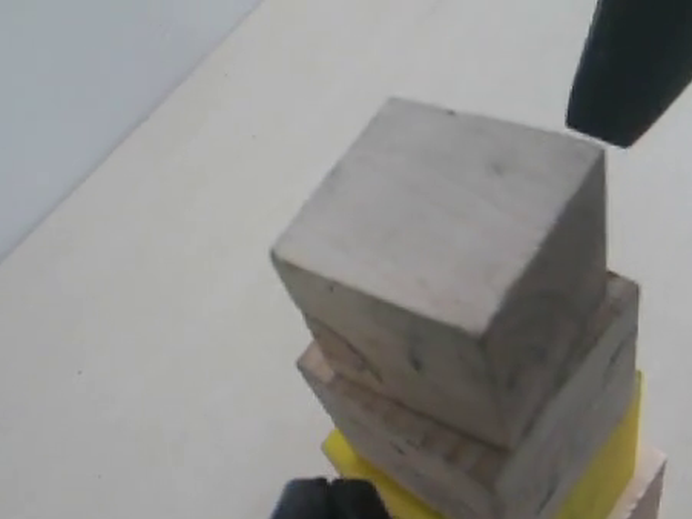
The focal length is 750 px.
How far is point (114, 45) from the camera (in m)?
0.504
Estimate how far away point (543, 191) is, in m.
0.111
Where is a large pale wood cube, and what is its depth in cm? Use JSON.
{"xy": [442, 267], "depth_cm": 10.9}
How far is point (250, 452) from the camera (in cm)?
36.9
